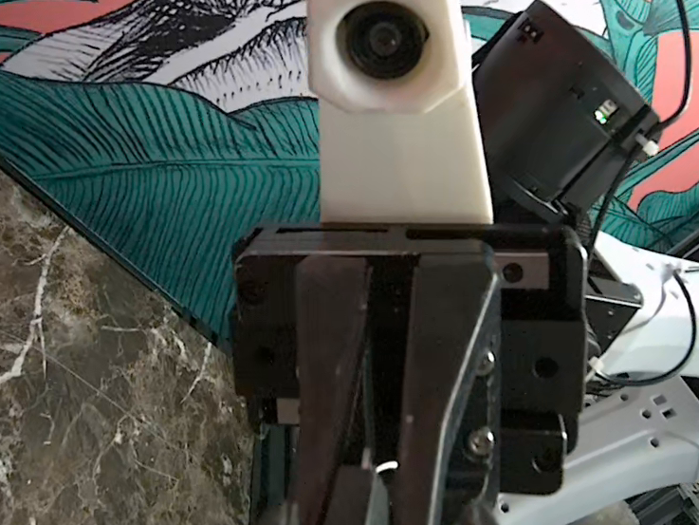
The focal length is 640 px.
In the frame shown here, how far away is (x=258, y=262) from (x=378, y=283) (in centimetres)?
3.6

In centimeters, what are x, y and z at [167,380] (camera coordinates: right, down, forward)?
(-15.3, 8.9, 56.5)

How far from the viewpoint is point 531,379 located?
0.618 feet

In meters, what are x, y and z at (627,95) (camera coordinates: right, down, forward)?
(0.100, -0.057, 0.221)

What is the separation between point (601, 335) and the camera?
0.302m

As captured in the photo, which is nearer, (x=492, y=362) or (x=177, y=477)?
(x=492, y=362)

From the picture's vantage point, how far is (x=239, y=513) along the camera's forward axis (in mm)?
543

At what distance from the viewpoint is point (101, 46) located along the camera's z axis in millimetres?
578

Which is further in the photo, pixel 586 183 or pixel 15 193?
pixel 15 193

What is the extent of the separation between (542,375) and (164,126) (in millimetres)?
517

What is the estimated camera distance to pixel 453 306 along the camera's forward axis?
0.508 ft

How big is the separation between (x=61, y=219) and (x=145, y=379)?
15.8 centimetres

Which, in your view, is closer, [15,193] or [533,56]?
[533,56]

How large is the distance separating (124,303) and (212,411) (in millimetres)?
118

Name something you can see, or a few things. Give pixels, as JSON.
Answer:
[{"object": "thin wire ring", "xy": [383, 467]}]

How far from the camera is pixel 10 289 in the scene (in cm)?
47.9

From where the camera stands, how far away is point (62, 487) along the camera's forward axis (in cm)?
42.5

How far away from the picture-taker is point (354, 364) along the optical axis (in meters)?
0.146
